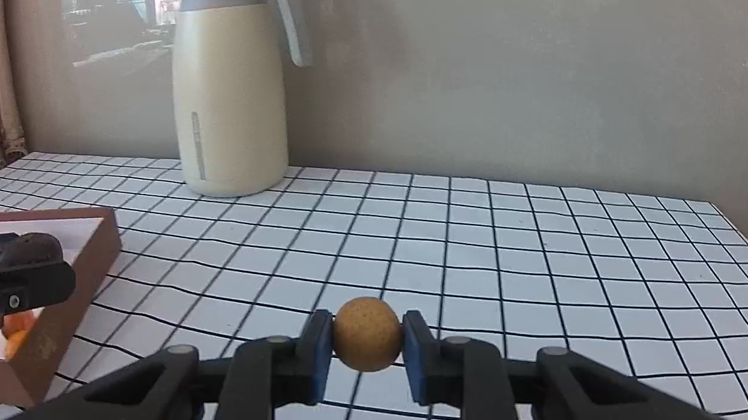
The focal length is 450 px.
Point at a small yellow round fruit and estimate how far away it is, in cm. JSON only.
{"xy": [366, 331], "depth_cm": 12.9}
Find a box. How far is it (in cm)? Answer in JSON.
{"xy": [93, 236], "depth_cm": 33.6}
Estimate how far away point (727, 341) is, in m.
0.266
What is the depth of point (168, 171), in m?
0.578
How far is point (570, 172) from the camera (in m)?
0.544
